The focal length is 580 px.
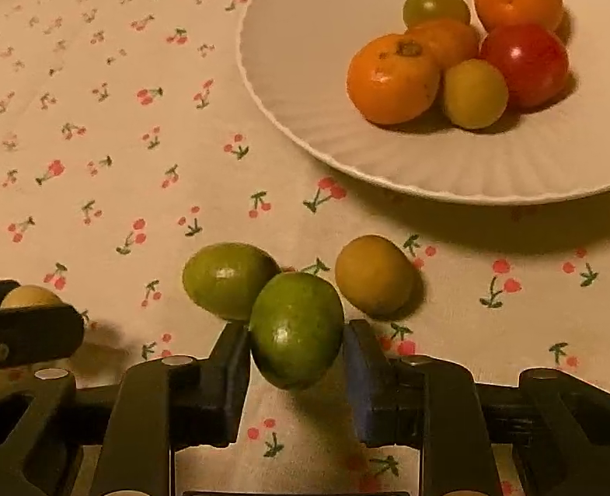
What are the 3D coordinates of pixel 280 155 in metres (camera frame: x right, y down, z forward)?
(-0.011, -0.040, 0.245)

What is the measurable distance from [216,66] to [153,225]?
0.093 meters

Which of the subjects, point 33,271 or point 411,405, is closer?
point 411,405

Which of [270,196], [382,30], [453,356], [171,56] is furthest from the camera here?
[171,56]

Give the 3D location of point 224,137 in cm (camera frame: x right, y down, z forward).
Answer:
(-3.7, -5.0, 25.8)

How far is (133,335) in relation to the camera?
8.58 inches

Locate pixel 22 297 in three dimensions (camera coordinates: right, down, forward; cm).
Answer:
(-9.7, 1.9, 18.3)

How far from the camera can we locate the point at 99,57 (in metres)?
0.329

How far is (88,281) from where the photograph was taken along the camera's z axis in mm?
238

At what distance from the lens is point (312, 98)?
8.84 inches

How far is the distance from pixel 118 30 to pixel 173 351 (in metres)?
0.234

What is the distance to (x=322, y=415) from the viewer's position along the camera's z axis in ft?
0.611

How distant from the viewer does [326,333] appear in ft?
0.452

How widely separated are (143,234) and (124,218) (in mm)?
15

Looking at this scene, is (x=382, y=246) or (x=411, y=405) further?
(x=382, y=246)

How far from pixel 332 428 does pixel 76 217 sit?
0.159m

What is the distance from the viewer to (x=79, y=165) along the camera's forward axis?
280mm

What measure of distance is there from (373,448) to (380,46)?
0.142 m

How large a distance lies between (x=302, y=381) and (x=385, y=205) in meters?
0.104

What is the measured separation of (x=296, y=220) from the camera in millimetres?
229

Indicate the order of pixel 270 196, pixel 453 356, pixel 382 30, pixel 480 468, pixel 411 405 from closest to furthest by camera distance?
1. pixel 480 468
2. pixel 411 405
3. pixel 453 356
4. pixel 270 196
5. pixel 382 30

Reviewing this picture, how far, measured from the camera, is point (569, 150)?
191 millimetres

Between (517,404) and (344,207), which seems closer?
(517,404)
